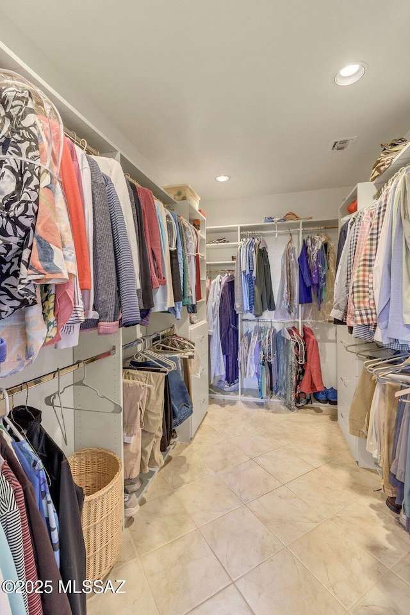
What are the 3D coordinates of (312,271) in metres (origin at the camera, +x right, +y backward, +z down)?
(1.21, -2.99, -0.40)

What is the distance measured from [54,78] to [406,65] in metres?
1.96

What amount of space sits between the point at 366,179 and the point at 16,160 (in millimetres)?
3294

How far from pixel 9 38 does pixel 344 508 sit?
10.2ft

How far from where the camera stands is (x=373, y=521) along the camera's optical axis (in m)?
1.58

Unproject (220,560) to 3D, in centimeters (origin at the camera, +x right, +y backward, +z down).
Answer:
(8, -134, 127)

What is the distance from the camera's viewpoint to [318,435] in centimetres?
255

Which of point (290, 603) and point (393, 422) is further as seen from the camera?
point (393, 422)

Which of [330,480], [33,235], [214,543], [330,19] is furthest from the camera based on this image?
[330,480]

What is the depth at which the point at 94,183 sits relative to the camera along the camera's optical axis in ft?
3.28

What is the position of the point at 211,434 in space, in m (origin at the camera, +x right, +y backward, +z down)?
(0.06, -2.57, 1.23)

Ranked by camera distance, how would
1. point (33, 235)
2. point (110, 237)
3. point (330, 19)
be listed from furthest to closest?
point (330, 19) → point (110, 237) → point (33, 235)

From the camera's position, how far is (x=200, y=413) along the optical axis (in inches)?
106

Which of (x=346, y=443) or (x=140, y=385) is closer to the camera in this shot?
(x=140, y=385)

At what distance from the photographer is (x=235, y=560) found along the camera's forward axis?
1340mm

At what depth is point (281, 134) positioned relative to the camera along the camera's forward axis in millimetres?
2096

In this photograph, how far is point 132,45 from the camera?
4.42 feet

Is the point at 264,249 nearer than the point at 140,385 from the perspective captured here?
No

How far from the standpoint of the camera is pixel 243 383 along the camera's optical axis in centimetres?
364

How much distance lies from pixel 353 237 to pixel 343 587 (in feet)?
6.37

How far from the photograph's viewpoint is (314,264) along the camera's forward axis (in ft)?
9.81

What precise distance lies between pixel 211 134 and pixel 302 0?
3.31 ft

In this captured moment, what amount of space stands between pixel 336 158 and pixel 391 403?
84.8 inches
